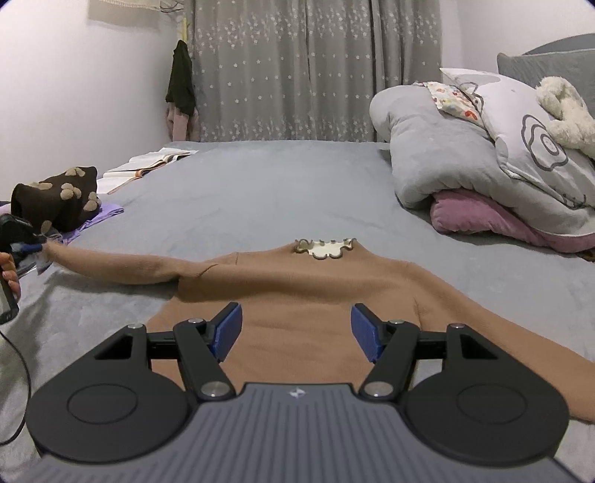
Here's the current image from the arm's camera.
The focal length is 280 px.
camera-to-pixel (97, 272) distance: 37.4cm
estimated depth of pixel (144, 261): 37.7cm
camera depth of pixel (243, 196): 71.3cm
